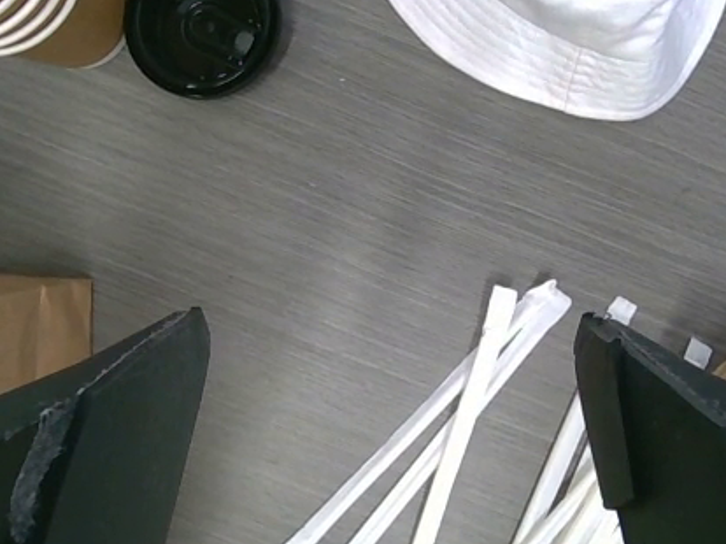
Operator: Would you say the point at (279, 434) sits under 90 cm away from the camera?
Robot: Yes
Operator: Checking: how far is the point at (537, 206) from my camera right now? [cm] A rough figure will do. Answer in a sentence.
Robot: Its depth is about 40 cm.
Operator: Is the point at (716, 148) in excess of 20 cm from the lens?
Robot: Yes
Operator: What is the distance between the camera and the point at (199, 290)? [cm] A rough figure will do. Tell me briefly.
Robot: 42 cm from the camera.
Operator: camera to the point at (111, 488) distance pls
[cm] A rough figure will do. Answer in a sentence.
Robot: Its depth is about 10 cm.
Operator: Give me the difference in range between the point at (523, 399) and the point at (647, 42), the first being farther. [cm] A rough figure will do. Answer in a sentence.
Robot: I'd say 8 cm.
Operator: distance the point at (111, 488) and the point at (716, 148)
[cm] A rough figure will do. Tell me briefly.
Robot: roughly 39 cm
